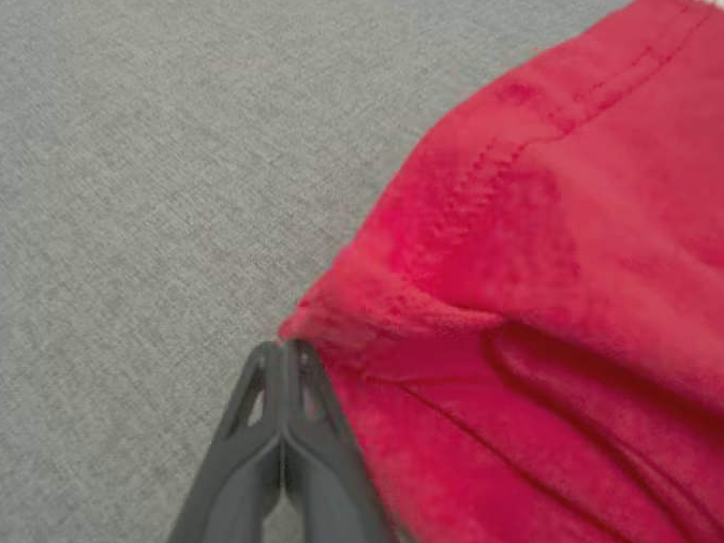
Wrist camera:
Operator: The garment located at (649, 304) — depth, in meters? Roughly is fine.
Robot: approximately 0.09 m
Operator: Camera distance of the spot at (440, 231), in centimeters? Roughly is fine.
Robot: approximately 10 cm
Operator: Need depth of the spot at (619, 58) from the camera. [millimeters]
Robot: approximately 135 mm
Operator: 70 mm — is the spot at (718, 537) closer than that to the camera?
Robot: no
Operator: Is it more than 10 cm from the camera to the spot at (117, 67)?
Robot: yes
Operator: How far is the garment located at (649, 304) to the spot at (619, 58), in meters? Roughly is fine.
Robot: approximately 0.07 m
